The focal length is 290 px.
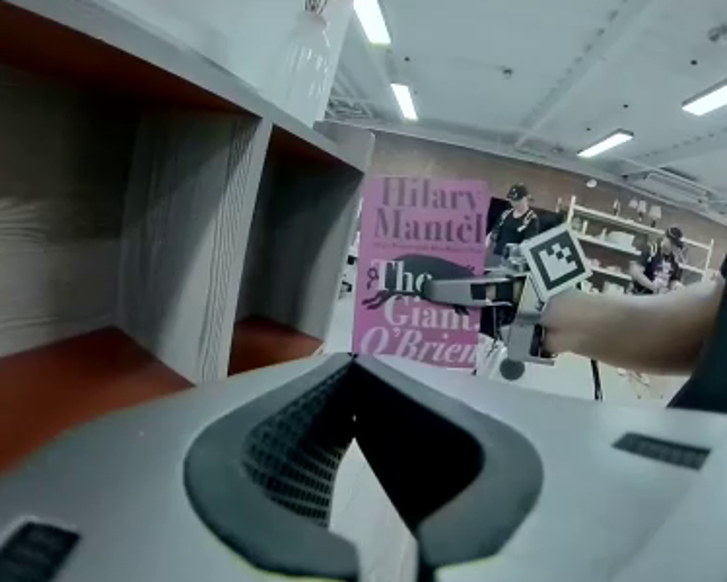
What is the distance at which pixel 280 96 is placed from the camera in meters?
0.220

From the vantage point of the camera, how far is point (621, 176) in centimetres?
330.0

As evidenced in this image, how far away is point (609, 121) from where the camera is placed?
2429 millimetres

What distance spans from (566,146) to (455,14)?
282.2 cm

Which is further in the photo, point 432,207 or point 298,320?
point 298,320

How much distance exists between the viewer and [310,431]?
94mm

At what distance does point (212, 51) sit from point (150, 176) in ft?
0.491

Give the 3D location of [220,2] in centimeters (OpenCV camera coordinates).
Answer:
(-14.3, -27.0, 17.8)

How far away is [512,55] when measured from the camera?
1903 millimetres

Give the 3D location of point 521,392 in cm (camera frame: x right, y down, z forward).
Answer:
(4.9, 3.3, 8.8)

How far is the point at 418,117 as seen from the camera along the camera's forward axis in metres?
3.745

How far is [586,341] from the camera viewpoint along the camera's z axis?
1.029 ft

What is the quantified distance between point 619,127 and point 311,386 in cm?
425.0

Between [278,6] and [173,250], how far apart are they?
325 millimetres

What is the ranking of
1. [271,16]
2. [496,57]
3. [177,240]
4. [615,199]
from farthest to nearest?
[615,199]
[496,57]
[271,16]
[177,240]

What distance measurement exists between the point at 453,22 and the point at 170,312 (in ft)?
9.029

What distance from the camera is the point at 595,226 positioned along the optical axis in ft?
11.907

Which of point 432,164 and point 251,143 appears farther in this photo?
point 432,164

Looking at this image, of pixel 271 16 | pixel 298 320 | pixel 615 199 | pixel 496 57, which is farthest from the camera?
pixel 615 199

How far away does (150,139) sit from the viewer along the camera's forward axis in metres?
0.172

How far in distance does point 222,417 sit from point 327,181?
374 mm

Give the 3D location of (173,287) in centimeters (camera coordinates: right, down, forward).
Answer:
(-13.7, 0.3, 19.4)
